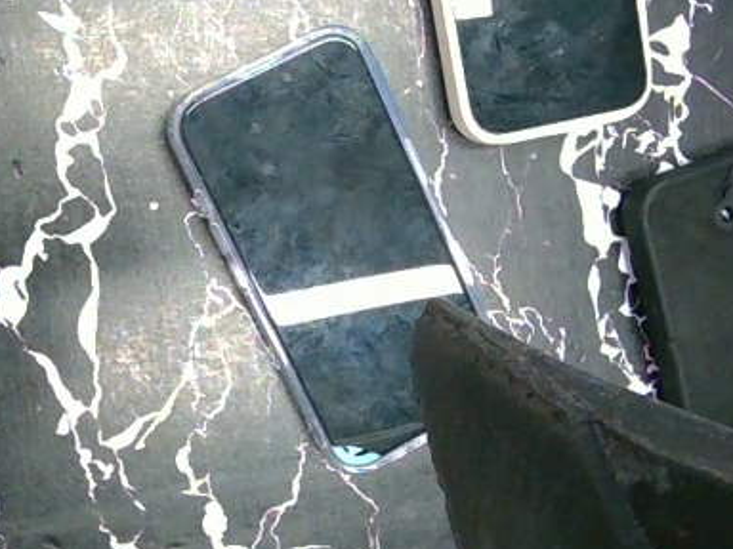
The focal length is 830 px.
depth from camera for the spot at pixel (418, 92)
I'd say 30.7cm.
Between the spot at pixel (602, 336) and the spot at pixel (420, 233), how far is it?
I get 9.1cm.
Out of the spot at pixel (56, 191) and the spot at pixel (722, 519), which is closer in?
The spot at pixel (722, 519) is closer.
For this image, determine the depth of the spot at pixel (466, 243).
It's roughly 32.2cm from the lens.
